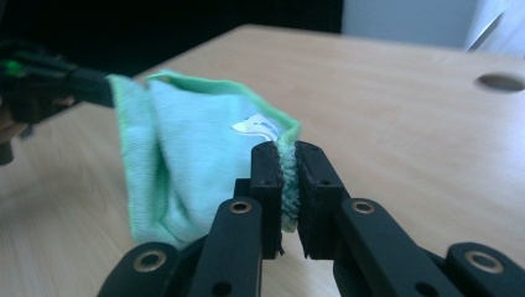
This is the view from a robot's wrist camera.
Depth reading at the towel at (196, 120)? Give it in m.
0.181 metres
So how far away from us is the small tag at (255, 126) in this picture? Give it in m.
0.167 metres
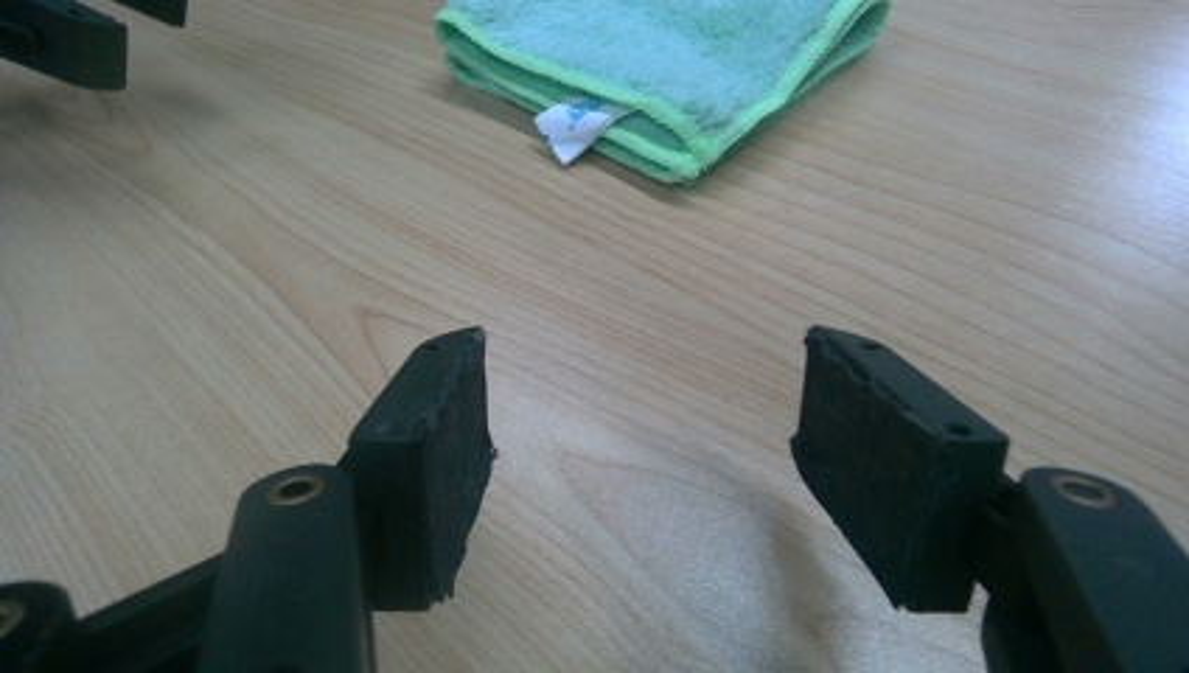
Depth reading at the small white tag at (570, 124)? Give it in m.
0.193 metres
So how far away from us is the towel at (705, 63) in this picture? Give it in m.
0.198 metres
